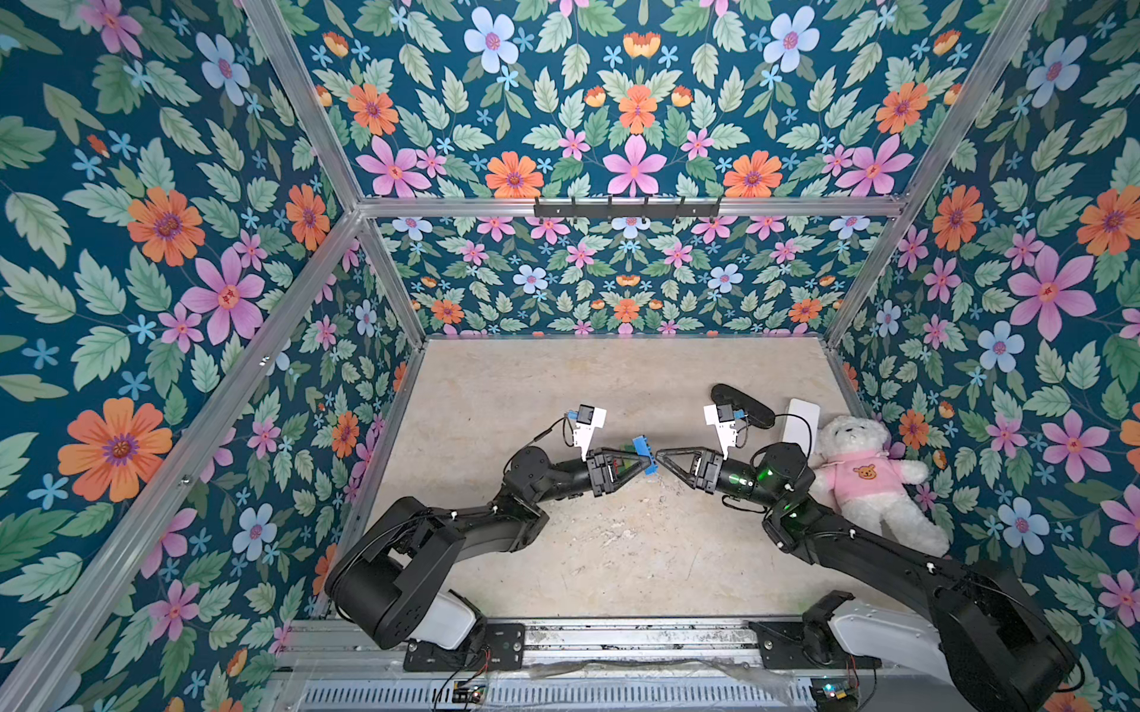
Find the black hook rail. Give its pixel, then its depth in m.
(575, 210), 0.937 m
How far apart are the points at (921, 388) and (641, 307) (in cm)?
66.9
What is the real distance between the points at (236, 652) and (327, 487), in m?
0.296
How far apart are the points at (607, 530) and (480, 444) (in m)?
0.358
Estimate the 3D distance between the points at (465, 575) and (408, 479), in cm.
25.7
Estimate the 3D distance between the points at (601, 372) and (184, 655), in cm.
88.1
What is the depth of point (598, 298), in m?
1.168
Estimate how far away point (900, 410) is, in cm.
100.1
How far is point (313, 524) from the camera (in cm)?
85.1
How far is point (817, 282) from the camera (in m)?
1.126
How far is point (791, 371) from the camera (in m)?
1.150
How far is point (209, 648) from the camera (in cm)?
62.5
